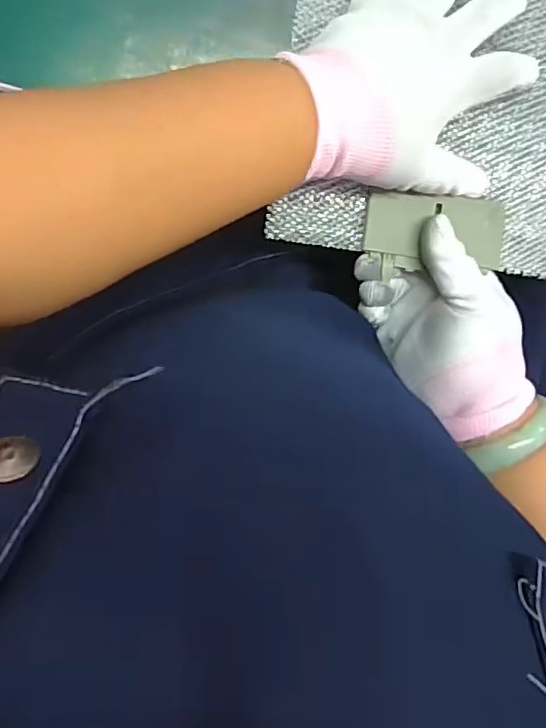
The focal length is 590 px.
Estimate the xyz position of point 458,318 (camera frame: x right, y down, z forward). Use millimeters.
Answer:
(101, -27, 318)

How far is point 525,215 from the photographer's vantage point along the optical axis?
34.7cm

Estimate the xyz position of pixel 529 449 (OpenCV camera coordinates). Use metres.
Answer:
(0.138, 0.042, 0.329)

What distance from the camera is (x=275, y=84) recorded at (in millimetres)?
242

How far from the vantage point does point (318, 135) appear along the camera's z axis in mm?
254

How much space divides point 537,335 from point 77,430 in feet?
1.152

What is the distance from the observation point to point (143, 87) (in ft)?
0.741

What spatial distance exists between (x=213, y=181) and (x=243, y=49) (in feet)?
0.370

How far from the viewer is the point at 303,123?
248 mm

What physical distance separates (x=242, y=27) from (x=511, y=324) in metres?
0.227

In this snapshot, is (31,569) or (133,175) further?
(133,175)

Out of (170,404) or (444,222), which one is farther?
(444,222)

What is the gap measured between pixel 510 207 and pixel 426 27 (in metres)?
0.121

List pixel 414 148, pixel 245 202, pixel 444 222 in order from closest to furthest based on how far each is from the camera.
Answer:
1. pixel 245 202
2. pixel 414 148
3. pixel 444 222

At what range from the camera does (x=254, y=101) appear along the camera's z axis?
0.787ft

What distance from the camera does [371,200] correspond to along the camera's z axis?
0.327 metres

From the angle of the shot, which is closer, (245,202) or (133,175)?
(133,175)

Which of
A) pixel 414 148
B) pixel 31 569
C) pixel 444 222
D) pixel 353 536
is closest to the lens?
pixel 31 569

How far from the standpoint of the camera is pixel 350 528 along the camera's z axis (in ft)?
0.689

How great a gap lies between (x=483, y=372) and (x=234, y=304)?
14.0cm

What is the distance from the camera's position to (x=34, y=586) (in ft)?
0.505

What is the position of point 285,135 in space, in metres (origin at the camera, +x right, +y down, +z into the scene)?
(0.005, -0.103, 0.248)

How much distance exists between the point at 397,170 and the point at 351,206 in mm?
43
